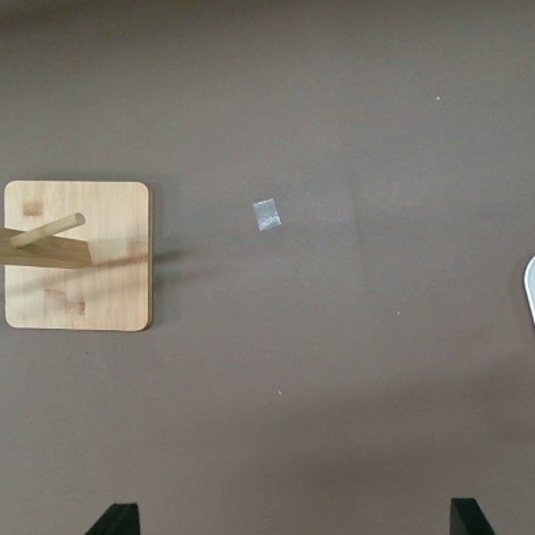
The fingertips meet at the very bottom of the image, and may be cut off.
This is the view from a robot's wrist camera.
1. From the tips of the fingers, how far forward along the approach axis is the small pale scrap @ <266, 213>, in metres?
Still 0.410 metres.
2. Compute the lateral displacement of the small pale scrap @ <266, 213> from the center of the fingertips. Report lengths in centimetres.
Maybe 5.9 centimetres left.
